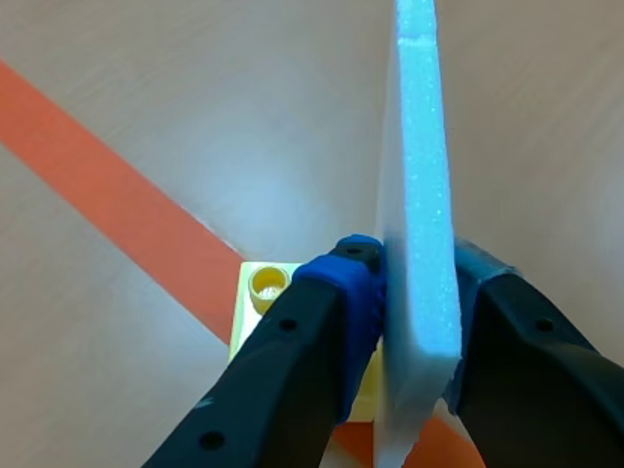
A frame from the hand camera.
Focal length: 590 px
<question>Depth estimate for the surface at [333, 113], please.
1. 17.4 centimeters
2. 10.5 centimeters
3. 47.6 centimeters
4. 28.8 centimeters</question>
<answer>1.</answer>
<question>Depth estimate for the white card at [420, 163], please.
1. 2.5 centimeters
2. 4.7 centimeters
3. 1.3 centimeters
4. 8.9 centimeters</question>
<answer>4.</answer>
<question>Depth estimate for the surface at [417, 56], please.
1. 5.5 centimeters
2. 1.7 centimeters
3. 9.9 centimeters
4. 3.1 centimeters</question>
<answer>3.</answer>
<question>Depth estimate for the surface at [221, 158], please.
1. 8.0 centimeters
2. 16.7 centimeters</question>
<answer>2.</answer>
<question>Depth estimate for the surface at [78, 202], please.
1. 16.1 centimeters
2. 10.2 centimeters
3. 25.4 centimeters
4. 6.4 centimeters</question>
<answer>1.</answer>
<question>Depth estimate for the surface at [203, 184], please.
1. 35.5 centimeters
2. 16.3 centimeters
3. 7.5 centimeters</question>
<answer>2.</answer>
